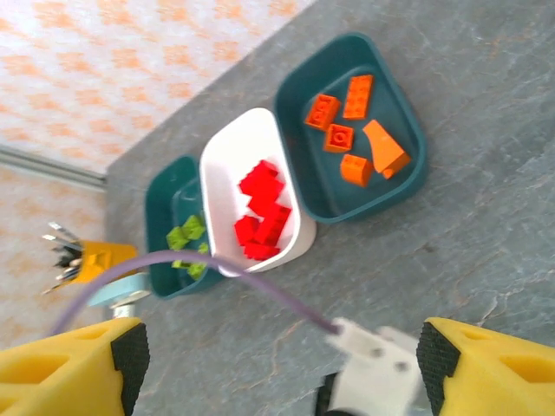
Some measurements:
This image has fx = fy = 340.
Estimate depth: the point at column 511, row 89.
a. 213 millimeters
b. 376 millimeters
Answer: b
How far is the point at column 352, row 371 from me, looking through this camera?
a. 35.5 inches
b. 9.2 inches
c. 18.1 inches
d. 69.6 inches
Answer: b
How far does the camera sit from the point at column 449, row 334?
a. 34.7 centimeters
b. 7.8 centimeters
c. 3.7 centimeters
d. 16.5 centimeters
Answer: b
